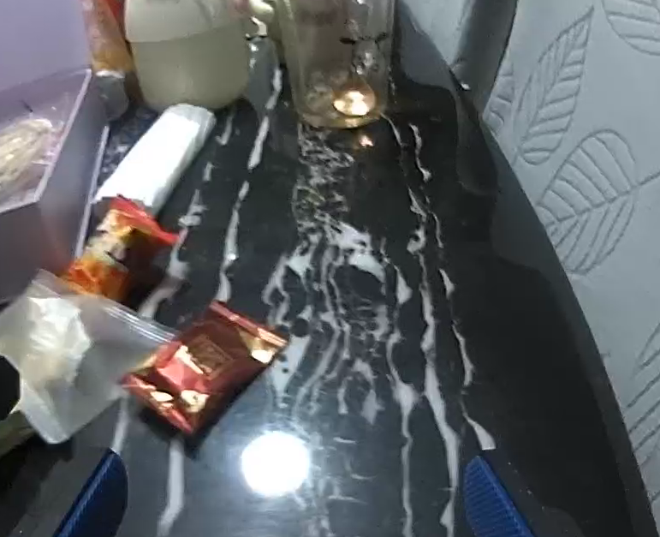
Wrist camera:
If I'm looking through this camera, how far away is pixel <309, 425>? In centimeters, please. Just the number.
20.3
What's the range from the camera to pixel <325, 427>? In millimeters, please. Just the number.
202
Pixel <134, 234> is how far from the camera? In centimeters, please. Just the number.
24.7
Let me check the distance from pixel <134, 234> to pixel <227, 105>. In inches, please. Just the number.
8.4
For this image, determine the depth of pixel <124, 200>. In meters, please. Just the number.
0.270
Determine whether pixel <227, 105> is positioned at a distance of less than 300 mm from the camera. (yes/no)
No.
